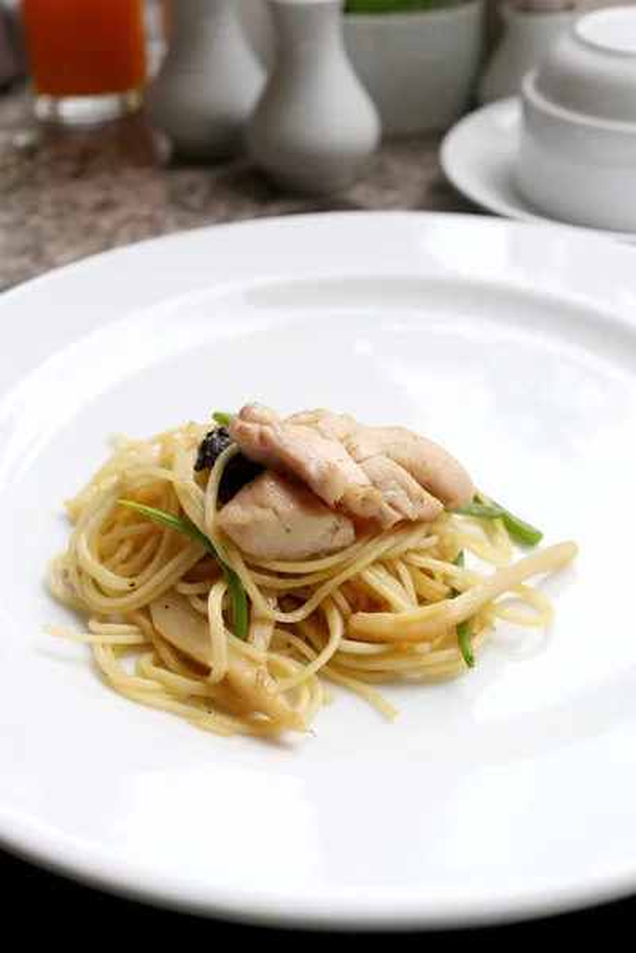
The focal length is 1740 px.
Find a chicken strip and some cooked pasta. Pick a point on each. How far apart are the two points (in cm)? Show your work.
Chicken strip: at (310, 462), depth: about 48.4 cm
Cooked pasta: at (286, 599), depth: about 50.6 cm
Offset across the image: about 4.0 cm
Depth offset = 50.6 - 48.4 = 2.2 cm
Total distance = sqrt(offset across the image^2 + depth offset^2) = sqrt(4.0^2 + 2.2^2) = 4.6 cm
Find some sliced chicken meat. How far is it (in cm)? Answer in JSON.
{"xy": [355, 464], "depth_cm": 49.8}
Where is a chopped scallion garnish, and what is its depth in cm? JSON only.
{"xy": [207, 544], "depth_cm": 50.0}
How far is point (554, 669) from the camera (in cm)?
47.9
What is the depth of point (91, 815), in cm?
41.7
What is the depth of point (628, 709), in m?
0.459
